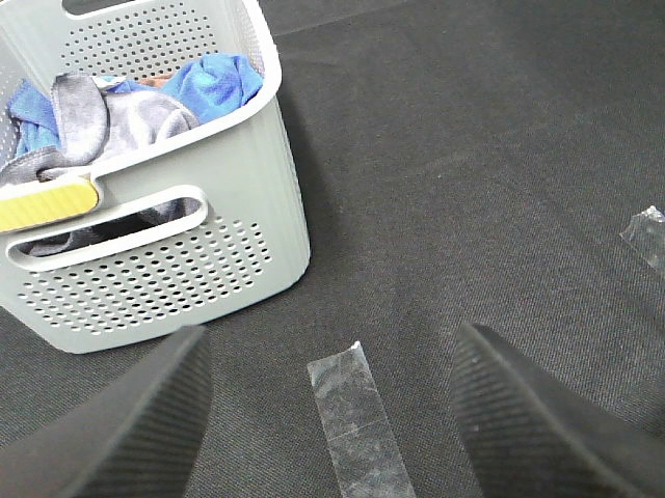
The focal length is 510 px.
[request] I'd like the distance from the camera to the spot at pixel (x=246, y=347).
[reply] 16.3 in
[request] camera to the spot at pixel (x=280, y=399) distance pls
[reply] 15.0 in
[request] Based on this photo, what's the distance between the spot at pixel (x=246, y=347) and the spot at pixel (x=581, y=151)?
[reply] 14.3 in
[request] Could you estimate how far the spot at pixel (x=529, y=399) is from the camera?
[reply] 3.3 in
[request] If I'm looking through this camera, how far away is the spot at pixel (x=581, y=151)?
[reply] 19.7 in
